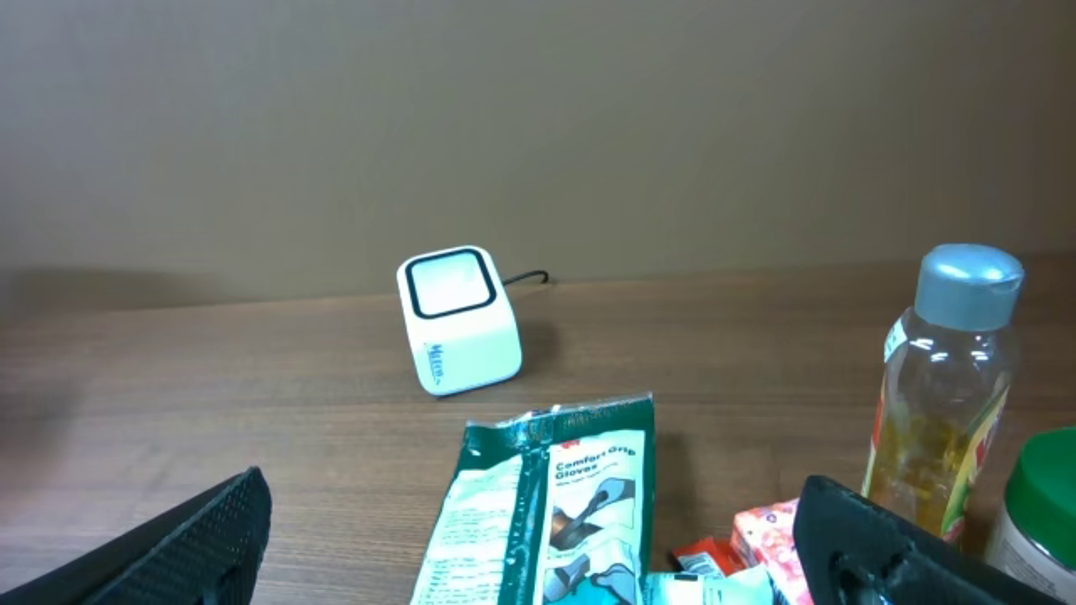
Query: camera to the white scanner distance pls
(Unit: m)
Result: 0.462 m, roughly.
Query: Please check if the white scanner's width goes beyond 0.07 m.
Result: Yes
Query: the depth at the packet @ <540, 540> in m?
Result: About 0.285 m.
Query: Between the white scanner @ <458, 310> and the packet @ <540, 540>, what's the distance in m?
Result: Around 0.223 m, point to point.
